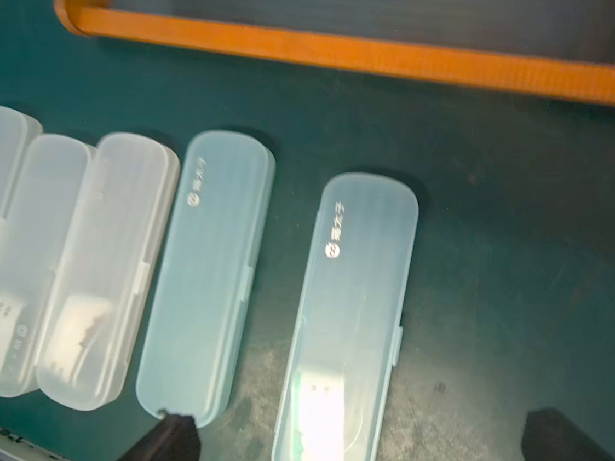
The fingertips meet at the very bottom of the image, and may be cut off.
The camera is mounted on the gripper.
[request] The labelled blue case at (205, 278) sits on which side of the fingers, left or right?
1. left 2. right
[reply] 1.
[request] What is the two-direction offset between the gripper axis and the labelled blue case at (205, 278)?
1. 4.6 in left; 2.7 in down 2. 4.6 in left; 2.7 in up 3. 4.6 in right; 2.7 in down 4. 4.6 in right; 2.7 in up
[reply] 1.
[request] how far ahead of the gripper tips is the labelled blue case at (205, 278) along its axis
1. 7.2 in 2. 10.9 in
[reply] 1.
